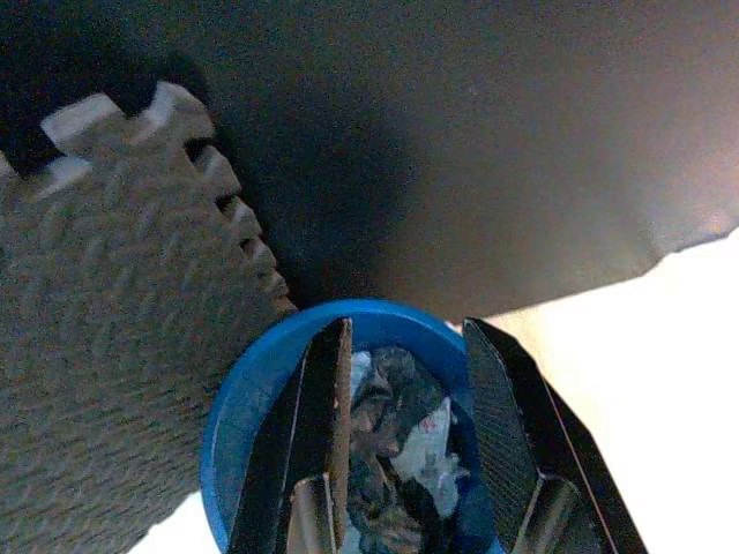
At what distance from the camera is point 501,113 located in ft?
1.070

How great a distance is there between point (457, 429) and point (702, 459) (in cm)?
36.9

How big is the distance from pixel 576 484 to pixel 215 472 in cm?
40.0

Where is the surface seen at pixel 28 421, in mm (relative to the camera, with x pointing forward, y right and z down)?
(302, -223, 96)

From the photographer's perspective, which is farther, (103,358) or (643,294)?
(643,294)

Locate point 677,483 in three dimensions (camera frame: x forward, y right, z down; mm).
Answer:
(611, 406, 274)

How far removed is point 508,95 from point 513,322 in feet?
1.526

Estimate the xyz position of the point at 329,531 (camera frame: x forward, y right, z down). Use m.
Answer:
(0.073, -0.006, 0.040)

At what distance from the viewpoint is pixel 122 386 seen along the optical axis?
354 mm

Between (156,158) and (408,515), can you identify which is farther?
(408,515)

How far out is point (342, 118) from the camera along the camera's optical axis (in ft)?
0.941

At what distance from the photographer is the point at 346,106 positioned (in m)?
0.279

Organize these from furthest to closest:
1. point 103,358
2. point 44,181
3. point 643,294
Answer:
point 643,294 > point 103,358 > point 44,181

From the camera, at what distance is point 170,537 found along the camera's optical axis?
1.850ft

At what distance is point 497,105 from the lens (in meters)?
0.318

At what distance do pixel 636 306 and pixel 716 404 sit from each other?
16.8cm

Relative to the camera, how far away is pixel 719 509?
59.5cm

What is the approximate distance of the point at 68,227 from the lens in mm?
228

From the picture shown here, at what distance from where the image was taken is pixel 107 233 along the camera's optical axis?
0.247m

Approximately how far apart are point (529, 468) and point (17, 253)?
24.5 cm

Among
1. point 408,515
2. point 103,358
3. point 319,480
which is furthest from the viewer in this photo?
point 408,515

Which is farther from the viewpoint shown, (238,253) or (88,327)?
(238,253)

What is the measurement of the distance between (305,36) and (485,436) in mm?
213
